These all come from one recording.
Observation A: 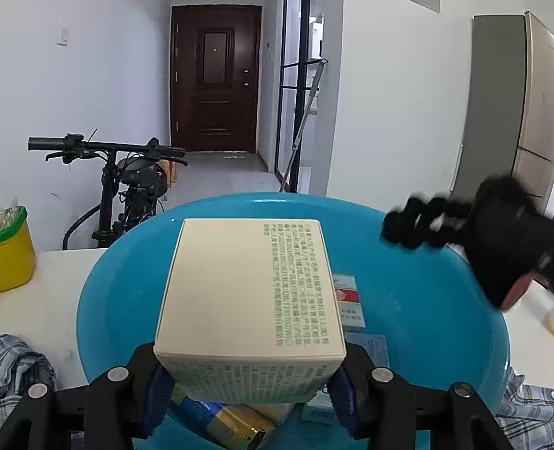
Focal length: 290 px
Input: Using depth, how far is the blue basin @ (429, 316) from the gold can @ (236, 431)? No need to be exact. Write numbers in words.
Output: Twenty-two centimetres
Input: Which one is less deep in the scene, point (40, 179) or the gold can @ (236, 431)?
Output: The gold can @ (236, 431)
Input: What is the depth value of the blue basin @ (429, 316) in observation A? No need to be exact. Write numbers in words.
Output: Twenty-six centimetres
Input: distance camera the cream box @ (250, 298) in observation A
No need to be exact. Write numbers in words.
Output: Nine centimetres
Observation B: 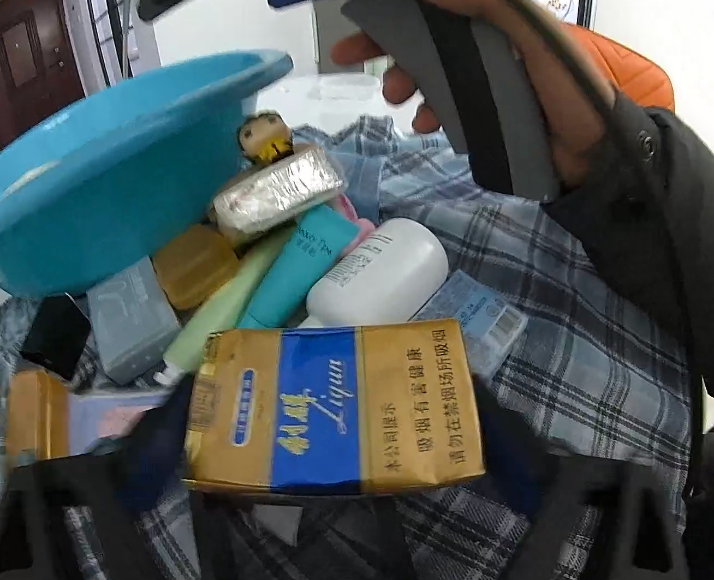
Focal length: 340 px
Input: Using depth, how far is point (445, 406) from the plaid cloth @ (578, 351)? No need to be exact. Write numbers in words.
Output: Ten centimetres
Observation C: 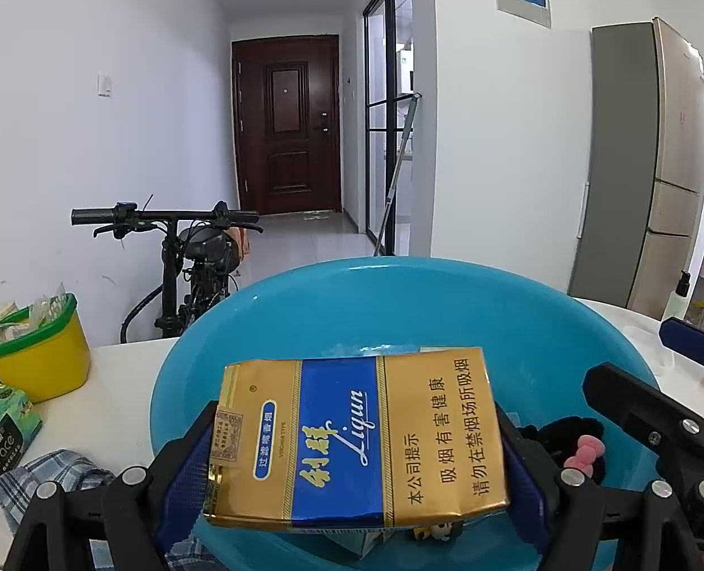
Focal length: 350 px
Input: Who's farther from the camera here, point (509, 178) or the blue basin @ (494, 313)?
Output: Point (509, 178)
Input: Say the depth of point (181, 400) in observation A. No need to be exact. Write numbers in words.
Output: Sixteen centimetres
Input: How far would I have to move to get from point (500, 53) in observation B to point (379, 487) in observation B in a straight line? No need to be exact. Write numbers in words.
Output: Fifteen centimetres
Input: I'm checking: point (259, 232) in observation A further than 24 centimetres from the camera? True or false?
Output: False
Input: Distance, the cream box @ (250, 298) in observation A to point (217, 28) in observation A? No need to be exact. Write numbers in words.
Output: Four hundred eighteen centimetres
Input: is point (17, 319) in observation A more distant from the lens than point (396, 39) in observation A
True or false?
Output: False
